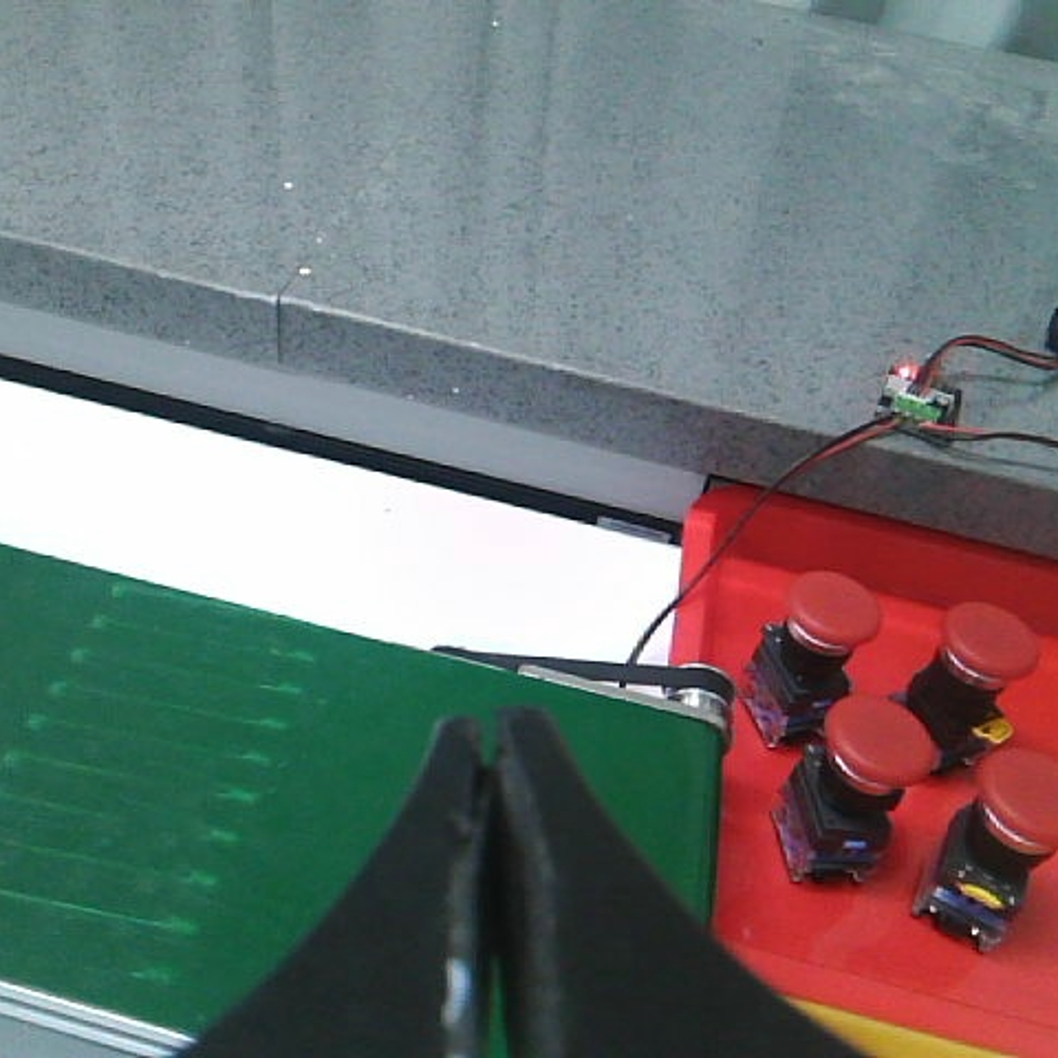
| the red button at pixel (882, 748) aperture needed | 3.8cm. |
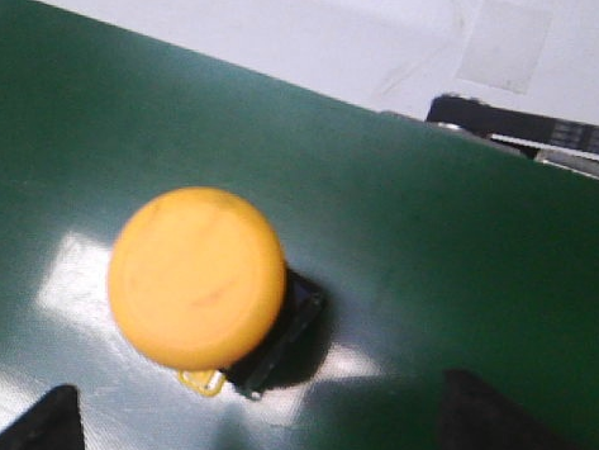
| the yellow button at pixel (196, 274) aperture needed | 3.8cm. |
